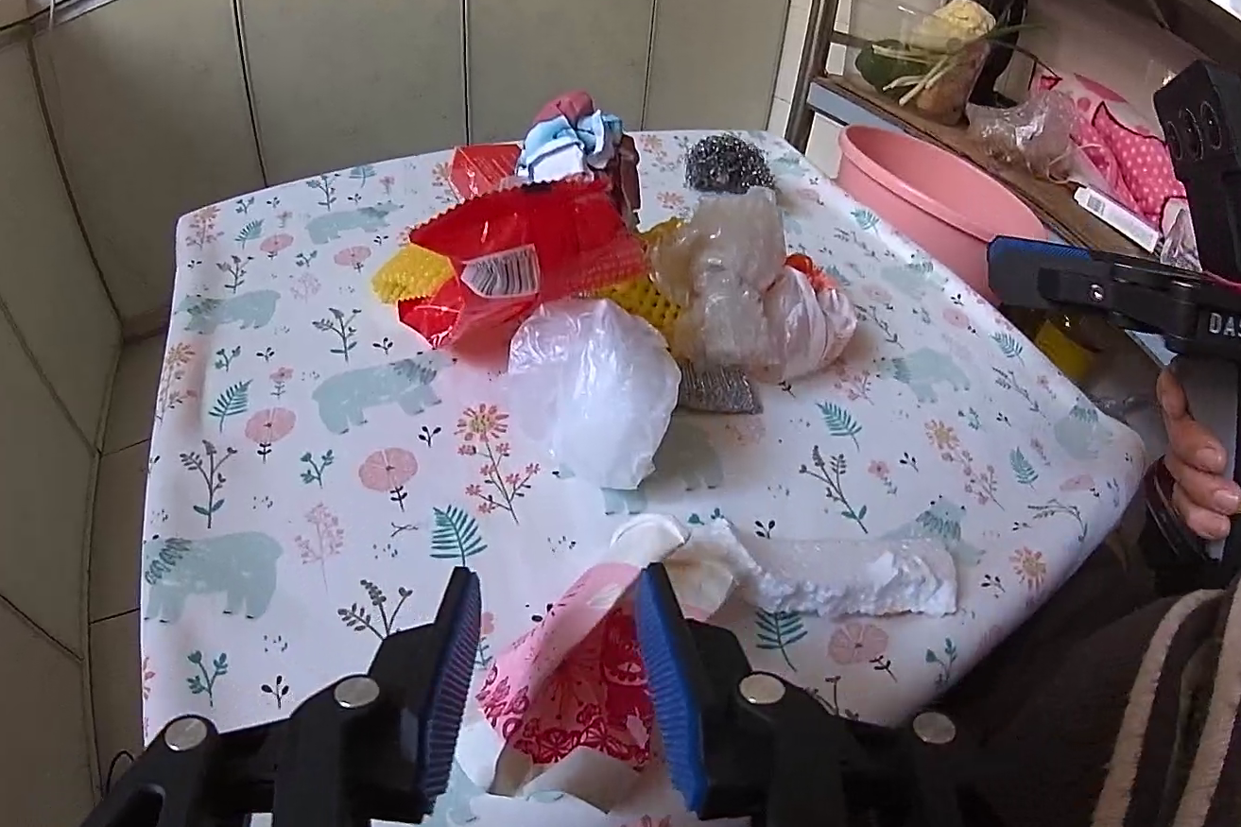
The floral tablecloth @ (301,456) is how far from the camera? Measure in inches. 8.7
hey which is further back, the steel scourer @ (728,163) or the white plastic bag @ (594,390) steel scourer
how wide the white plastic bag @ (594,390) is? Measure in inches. 2.3
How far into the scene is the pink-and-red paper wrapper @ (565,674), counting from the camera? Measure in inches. 5.4
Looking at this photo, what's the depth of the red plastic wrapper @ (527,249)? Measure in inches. 7.0
